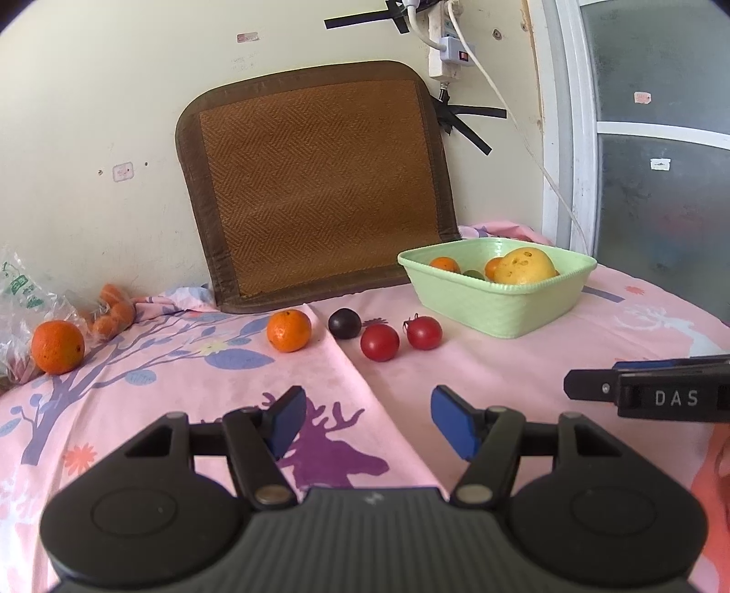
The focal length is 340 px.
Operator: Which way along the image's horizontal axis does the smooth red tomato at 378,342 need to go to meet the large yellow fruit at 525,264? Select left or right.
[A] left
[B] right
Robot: B
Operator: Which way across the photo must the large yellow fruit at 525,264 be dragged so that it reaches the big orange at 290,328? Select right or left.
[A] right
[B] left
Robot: B
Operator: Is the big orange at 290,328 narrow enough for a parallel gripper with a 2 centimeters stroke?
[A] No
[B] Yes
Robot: A
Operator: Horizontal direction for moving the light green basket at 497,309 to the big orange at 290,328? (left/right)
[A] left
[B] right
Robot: A
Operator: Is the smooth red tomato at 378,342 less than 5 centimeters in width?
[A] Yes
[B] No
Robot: A
